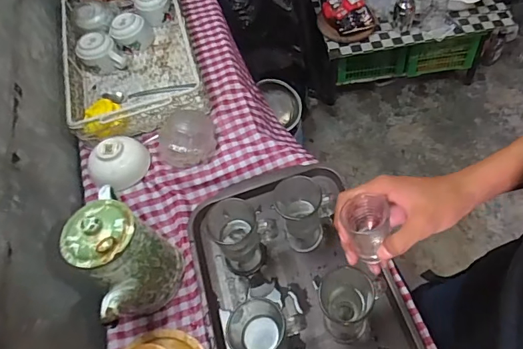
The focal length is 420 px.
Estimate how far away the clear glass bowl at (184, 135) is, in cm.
82.1
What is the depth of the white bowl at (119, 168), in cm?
79.8
